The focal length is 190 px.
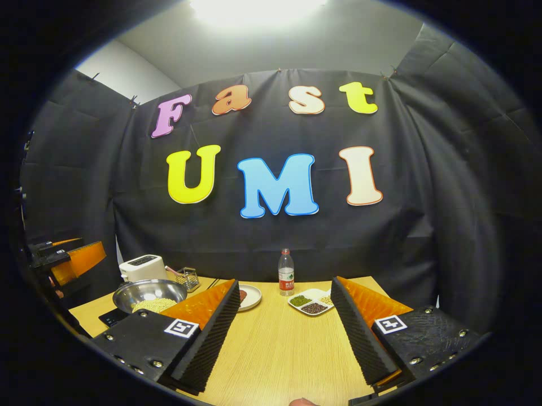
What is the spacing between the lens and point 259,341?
36.4 cm

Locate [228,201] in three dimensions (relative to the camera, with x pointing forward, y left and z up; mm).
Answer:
(822, 197, 8)

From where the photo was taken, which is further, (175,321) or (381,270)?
(381,270)

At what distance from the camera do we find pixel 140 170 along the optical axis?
2.923 ft

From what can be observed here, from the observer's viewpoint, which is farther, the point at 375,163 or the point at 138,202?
the point at 138,202

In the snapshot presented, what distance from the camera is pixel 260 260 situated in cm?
78.2

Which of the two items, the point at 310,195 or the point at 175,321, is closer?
the point at 175,321

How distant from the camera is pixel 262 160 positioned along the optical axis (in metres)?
0.811

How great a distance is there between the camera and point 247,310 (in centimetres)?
53.9

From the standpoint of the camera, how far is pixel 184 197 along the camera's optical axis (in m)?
0.846

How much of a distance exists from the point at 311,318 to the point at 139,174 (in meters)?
1.203

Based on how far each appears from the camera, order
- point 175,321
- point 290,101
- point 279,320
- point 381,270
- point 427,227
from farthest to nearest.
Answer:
point 290,101
point 381,270
point 427,227
point 279,320
point 175,321

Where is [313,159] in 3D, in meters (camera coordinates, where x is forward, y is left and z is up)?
(0.771, -0.188, 0.219)

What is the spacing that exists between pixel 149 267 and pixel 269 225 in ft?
1.911

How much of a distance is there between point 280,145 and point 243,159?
0.626ft

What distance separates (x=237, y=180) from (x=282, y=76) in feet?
2.528

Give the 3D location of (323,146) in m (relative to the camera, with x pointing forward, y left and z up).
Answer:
(0.766, -0.235, 0.292)

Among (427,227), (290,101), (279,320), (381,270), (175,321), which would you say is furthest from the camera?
(290,101)

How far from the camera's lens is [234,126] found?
851 millimetres

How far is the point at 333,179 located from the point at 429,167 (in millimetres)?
457

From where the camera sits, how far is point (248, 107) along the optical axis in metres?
0.849

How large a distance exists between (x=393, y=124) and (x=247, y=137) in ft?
2.448

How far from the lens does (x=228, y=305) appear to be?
0.351 feet
